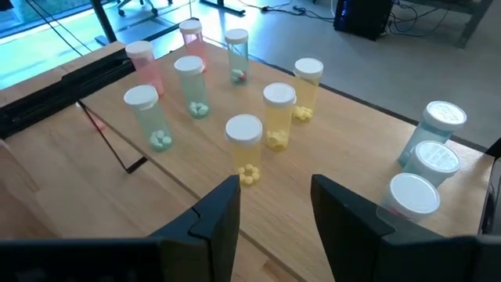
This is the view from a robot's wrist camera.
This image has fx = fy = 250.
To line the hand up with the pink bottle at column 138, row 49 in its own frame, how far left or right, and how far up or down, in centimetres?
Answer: 13.3 cm left, 5.3 cm up
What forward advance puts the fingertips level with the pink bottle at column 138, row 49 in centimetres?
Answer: 18.4 cm
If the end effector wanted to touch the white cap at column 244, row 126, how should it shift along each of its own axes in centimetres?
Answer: 1.8 cm left, 0.2 cm up, 7.8 cm forward
